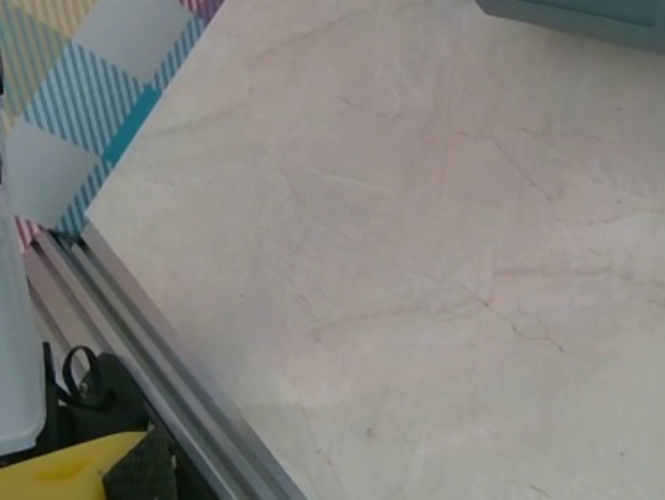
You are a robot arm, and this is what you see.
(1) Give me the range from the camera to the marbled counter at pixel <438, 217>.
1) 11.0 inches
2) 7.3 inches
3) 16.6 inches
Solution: 3
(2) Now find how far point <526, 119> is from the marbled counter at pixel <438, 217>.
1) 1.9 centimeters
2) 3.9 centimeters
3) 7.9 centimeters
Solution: 3
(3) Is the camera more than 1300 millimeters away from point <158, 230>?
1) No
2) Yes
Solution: 1
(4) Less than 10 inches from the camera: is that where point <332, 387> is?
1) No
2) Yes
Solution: 1
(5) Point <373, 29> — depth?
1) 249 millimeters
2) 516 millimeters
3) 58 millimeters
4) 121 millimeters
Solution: 2
